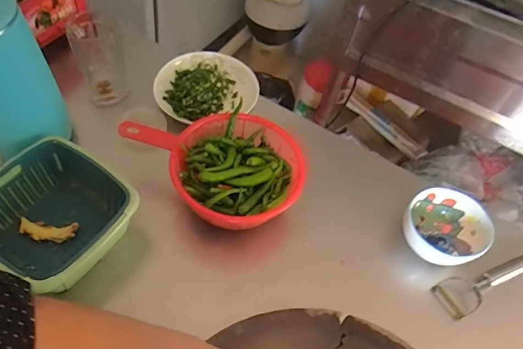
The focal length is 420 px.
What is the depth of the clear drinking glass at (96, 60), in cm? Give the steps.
Endpoints: (82, 13), (120, 101)
True size ≈ 16.9 cm
Apparent size = √((120 − 82)² + (101 − 13)²) = 96 px
Depth = focal length × true size / apparent size = 420 × 16.9 / 96 = 73.9 cm
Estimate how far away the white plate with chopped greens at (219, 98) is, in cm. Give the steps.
Endpoints: (153, 97), (256, 76)
True size ≈ 18.9 cm
Apparent size = √((256 − 153)² + (97 − 76)²) = 105 px
Depth = focal length × true size / apparent size = 420 × 18.9 / 105 = 75.6 cm
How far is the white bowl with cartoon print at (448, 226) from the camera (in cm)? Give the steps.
Endpoints: (402, 226), (494, 226)
True size ≈ 13.3 cm
Apparent size = 494 − 402 = 92 px
Depth = focal length × true size / apparent size = 420 × 13.3 / 92 = 60.7 cm
